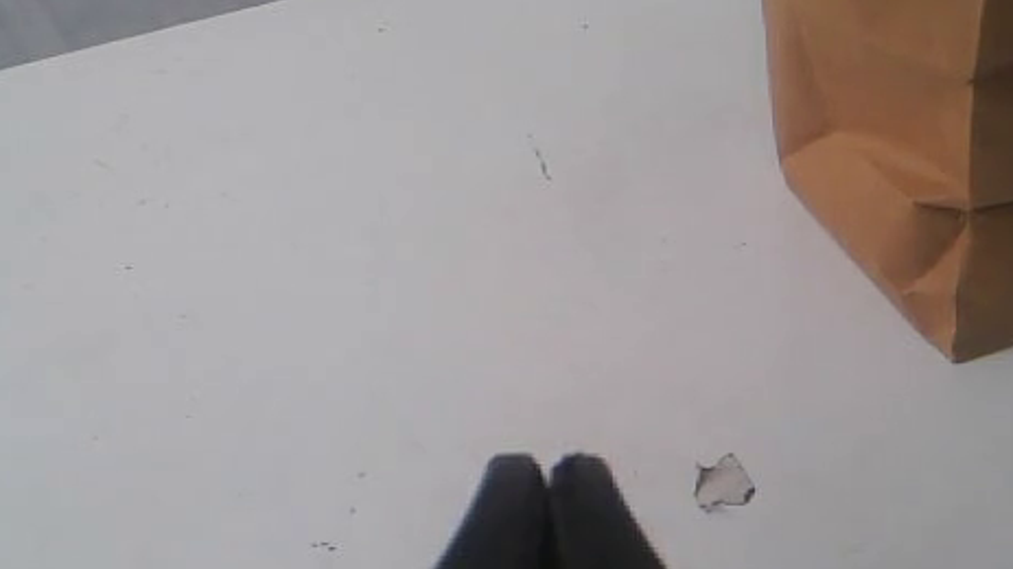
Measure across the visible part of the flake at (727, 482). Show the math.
Physical size: about 2.0 cm
Edges: (695, 493), (749, 475)
Apparent size = sqrt((749 - 695)^2 + (493 - 475)^2) = 57 px
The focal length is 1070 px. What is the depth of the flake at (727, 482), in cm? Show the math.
Distance = focal length * physical size / apparent size = 1070 * 2.0 / 57 = 37.5 cm
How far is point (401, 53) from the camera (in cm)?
66.4
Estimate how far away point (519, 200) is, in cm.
53.1
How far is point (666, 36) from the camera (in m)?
0.62
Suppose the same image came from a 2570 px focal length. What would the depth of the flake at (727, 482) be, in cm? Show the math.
Distance = focal length * physical size / apparent size = 2570 * 2.0 / 57 = 90.2 cm
